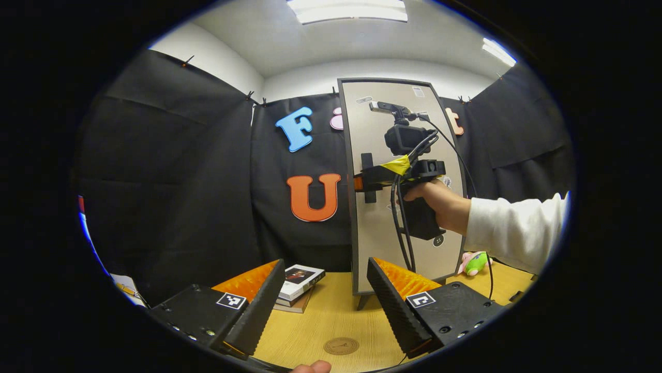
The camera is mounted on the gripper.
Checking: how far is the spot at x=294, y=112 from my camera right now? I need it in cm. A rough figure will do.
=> 107
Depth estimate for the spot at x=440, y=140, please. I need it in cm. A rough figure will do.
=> 45
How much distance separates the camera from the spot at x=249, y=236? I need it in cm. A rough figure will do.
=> 89
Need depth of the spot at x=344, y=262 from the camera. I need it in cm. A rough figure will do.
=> 86
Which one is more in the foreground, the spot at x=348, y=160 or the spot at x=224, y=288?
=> spot at x=224, y=288
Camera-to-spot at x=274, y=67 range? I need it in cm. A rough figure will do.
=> 156
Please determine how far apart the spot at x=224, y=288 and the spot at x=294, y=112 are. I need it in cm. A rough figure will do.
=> 123
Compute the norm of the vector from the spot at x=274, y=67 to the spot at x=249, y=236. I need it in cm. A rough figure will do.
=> 229
